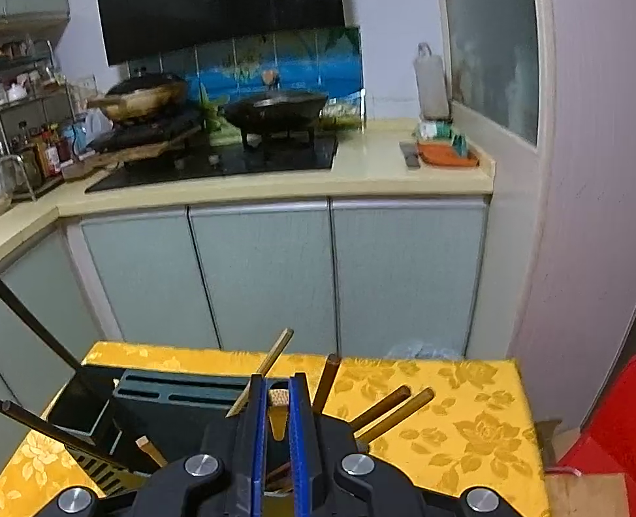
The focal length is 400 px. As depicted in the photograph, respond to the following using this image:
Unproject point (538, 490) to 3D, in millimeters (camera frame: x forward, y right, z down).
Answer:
(332, 247, 239)

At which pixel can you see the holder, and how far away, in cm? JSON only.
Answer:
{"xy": [168, 398], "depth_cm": 28.4}

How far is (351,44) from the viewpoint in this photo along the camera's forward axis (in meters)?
1.246

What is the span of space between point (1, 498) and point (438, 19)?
1632 millimetres

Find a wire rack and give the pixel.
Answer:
[18,116]

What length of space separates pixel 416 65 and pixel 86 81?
4.170 ft

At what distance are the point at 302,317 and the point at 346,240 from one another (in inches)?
10.68

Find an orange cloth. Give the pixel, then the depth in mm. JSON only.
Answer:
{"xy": [449, 155], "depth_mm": 962}

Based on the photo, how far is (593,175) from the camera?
22.62 inches

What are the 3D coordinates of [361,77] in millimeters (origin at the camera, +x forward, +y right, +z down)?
(1299, 163, -630)

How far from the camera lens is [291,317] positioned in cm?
112.0

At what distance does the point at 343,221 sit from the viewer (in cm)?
96.7

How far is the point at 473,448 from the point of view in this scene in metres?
0.396

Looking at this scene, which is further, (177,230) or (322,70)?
(322,70)

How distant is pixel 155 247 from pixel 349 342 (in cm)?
61.4

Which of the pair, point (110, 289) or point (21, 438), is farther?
point (110, 289)

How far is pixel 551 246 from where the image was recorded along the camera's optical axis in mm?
649

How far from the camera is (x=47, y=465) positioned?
1.238 feet

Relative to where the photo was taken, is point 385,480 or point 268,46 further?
point 268,46

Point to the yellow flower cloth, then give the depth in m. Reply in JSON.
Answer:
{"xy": [456, 424], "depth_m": 0.431}

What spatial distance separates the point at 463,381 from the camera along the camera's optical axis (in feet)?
1.608

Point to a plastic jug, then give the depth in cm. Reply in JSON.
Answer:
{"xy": [429, 81], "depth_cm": 118.4}

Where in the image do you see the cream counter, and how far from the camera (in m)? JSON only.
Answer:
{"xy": [377, 169], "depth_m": 0.978}
